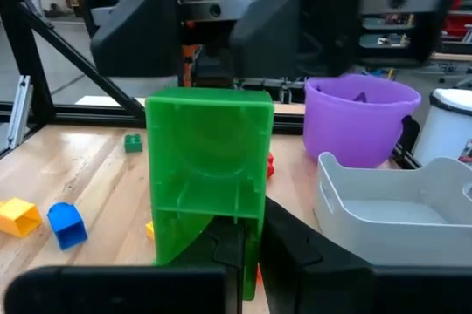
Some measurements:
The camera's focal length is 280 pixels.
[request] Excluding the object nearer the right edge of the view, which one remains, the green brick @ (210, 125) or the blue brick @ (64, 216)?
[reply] The blue brick
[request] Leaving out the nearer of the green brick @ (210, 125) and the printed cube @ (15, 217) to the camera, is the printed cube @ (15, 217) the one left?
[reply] Yes
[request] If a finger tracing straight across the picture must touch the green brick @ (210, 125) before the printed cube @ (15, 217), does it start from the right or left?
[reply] Right
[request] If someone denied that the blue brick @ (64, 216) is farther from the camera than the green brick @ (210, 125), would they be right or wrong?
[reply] Wrong
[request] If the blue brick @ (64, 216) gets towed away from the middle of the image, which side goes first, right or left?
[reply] Left
